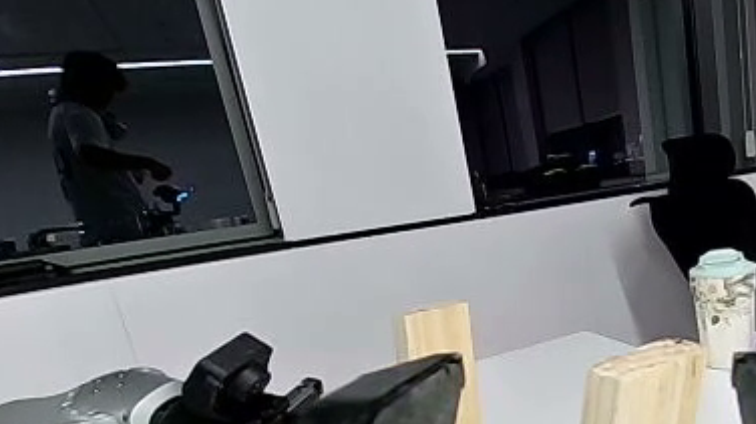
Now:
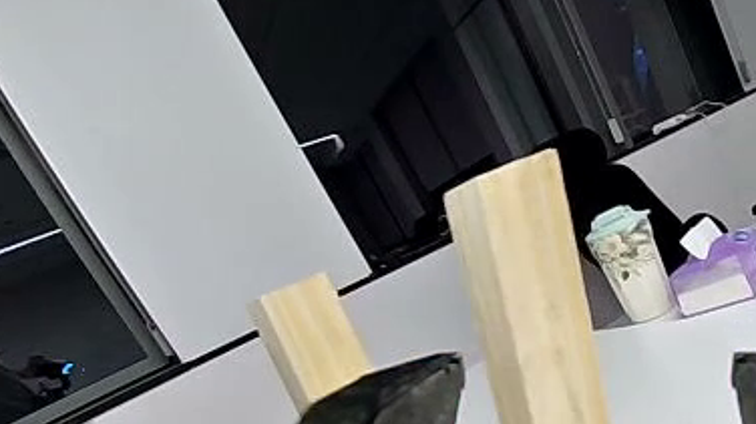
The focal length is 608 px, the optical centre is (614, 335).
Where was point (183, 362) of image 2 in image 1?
[286, 240]
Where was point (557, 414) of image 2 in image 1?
out of view
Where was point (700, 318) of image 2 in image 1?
out of view
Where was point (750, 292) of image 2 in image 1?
out of view
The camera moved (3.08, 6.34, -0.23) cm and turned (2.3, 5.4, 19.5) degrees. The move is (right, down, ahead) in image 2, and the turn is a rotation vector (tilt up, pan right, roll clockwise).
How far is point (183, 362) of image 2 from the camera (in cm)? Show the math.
Same point in image 1: (286, 240)
Lens distortion: small
Corrected for the turn = (286, 240) rotated by (-2.3, -5.4, -19.5) degrees = (200, 391)
Disparity in y = 391 − 362 = 29 px
Pixels from centre = 391 − 335 = 56 px
Depth = (focal length × move down − pixels from centre × move ahead) / disparity = (608 × 6.34 − 56 × (-0.23)) / 29 = (3854.72 − (-12.88)) / 29 = 3867.6 / 29 = 133.4 cm
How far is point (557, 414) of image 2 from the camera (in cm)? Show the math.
Same point in image 1: out of view, so can't triangulate
Estimated depth ≈ 19.8 cm
